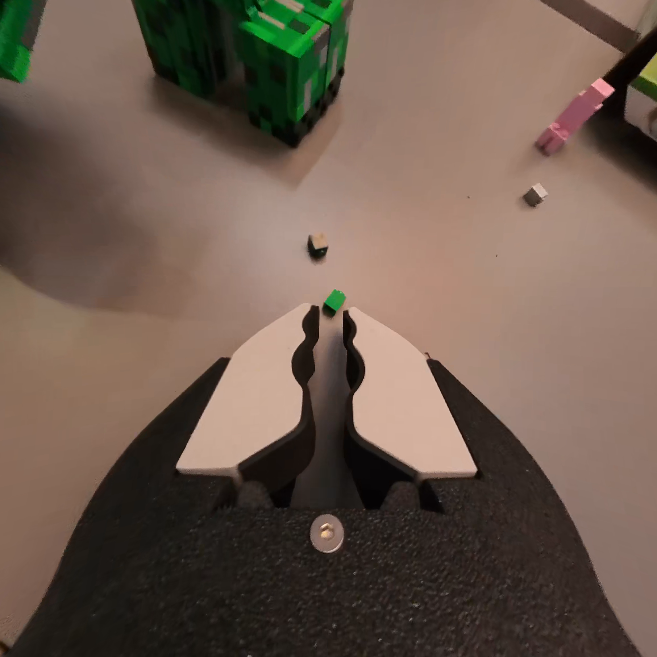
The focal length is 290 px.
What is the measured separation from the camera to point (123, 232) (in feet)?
0.49

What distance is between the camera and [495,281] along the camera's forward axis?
180mm

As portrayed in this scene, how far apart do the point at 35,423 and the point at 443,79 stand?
1.085 feet

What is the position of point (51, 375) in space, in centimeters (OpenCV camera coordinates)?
(-11.9, 2.0, 12.6)

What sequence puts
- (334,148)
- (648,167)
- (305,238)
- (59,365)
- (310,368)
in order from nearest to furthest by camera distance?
(310,368) < (59,365) < (305,238) < (334,148) < (648,167)

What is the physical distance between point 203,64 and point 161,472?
0.714 ft

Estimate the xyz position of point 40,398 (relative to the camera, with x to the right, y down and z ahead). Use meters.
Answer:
(-0.121, 0.030, 0.123)

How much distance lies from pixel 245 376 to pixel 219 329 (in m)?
0.07

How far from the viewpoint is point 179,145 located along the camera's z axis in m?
0.17

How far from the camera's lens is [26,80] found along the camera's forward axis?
0.550ft

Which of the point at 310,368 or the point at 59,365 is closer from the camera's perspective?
the point at 310,368

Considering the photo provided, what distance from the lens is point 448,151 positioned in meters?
0.21

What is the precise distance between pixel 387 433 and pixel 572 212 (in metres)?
0.24

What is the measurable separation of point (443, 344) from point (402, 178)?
0.369ft

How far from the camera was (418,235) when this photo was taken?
0.18 meters

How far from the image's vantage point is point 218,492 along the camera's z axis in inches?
2.30

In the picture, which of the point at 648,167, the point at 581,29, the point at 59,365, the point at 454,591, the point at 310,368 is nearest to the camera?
the point at 454,591

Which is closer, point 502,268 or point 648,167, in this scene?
point 502,268

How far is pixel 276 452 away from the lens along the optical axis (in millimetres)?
66

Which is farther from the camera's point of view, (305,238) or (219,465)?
(305,238)

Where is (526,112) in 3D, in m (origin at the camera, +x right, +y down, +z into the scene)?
(0.157, -0.171, 0.233)

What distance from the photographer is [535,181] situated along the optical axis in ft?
0.69

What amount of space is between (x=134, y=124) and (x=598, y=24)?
17.20 inches
